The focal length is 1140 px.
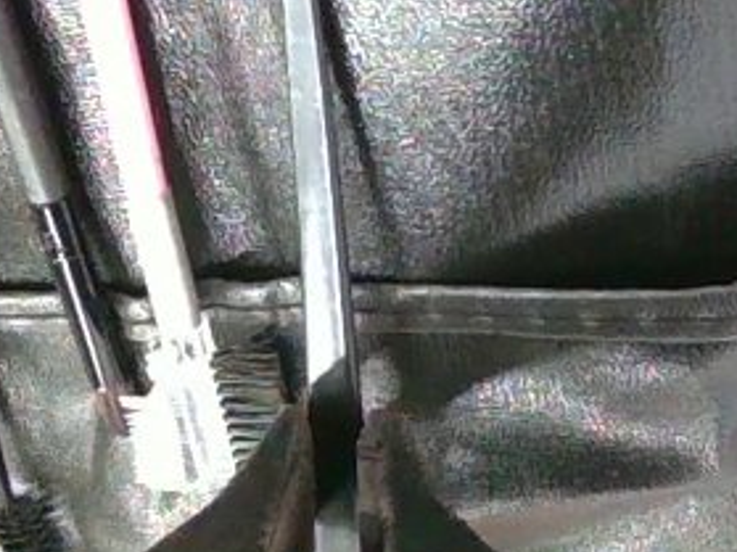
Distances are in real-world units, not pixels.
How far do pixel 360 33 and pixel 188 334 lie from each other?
0.164 ft

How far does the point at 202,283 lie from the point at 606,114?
0.060m

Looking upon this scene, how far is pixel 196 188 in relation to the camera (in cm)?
14.8

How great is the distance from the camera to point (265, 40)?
0.134m

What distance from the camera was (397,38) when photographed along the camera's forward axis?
13.0 cm

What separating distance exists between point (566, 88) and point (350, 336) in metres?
0.039

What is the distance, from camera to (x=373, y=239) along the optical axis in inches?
5.73

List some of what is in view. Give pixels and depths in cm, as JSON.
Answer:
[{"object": "thin black comb-ended brush", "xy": [305, 56], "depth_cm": 13.0}]

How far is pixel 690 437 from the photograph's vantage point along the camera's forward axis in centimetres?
14.8

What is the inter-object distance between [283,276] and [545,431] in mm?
41

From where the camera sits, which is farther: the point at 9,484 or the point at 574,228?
the point at 9,484

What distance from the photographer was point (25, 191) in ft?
0.487

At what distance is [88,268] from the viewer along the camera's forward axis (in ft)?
0.510

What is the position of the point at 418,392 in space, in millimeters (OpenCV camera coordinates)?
(7, 16, 155)

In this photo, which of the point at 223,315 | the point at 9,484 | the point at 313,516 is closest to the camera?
the point at 313,516

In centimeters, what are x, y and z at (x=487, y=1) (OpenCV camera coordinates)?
(1.3, -3.0, 12.5)

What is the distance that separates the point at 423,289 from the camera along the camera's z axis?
0.484 feet

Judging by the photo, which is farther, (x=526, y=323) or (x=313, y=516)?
(x=526, y=323)
